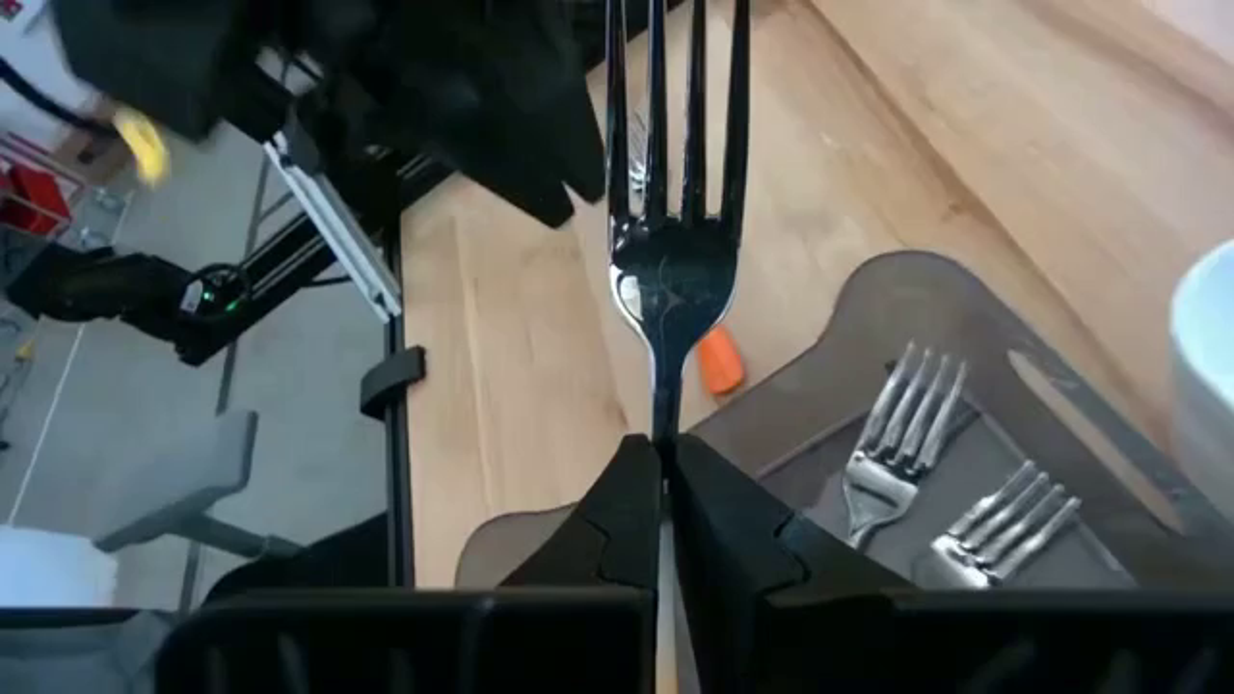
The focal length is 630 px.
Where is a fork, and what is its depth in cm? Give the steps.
Location: (670, 249)
Edge pixels: (610, 229), (741, 229)
Apparent size = 741 - 610 = 131 px
Actual size ≈ 2.3 cm
Depth = focal length × actual size / apparent size = 630 × 2.3 / 131 = 11.1 cm
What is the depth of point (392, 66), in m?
0.206
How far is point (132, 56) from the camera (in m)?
0.159
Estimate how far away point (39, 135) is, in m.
3.617
